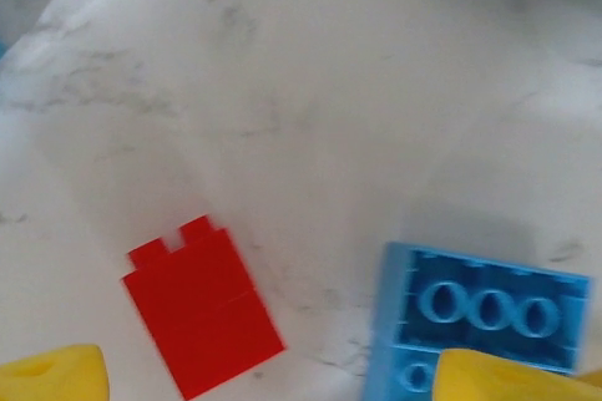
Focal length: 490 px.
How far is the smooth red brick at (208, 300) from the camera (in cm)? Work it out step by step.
Actual size ≈ 3.1 cm
Endpoints: (148, 331), (251, 280)
Size in the image = √((251 - 148)² + (331 - 280)²) = 115 px
Distance = focal length × actual size / size in the image = 490 × 3.1 / 115 = 13.2 cm
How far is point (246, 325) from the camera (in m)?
0.134
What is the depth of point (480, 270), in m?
0.155
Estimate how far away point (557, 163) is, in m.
0.179
